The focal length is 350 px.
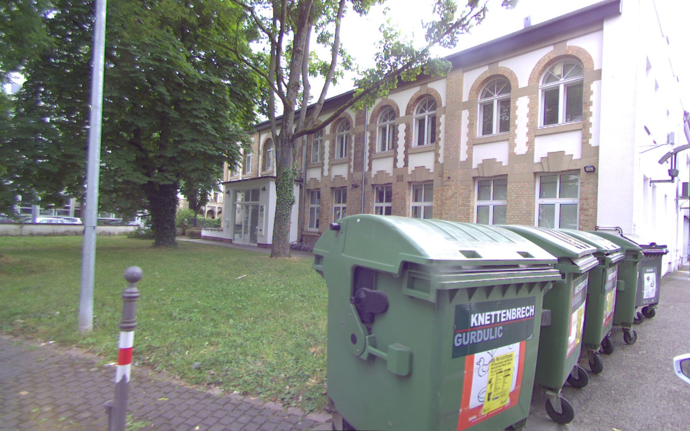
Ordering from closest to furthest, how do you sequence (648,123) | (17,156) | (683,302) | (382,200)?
1. (683,302)
2. (17,156)
3. (648,123)
4. (382,200)

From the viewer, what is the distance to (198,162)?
44.0 ft

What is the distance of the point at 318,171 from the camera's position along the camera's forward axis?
63.4 ft

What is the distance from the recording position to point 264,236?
62.8ft

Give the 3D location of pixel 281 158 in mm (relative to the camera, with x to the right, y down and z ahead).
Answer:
(-2167, -1875, 11604)

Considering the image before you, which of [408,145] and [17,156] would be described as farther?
[408,145]

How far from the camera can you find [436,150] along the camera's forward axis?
1399 centimetres

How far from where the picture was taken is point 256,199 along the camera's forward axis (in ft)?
65.7

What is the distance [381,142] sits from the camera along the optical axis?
56.6 ft

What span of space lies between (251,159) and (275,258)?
15938 mm

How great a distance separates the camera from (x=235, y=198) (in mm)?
22462

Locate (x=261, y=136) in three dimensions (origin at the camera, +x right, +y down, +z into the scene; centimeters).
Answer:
(-586, -530, 2394)

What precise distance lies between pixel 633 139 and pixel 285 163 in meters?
10.2

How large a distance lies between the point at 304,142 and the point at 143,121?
9117 mm

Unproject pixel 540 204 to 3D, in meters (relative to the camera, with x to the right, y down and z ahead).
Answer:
(6.46, -0.43, 11.85)

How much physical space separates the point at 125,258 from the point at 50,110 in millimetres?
9831

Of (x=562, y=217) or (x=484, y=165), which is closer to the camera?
(x=562, y=217)

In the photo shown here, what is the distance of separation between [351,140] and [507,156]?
783 centimetres

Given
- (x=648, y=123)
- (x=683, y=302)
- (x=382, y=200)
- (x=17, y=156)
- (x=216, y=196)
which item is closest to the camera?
(x=683, y=302)

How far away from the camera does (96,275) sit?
678 centimetres

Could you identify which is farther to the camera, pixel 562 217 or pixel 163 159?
pixel 163 159

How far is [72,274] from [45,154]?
8.42 metres

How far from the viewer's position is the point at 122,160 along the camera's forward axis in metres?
12.5
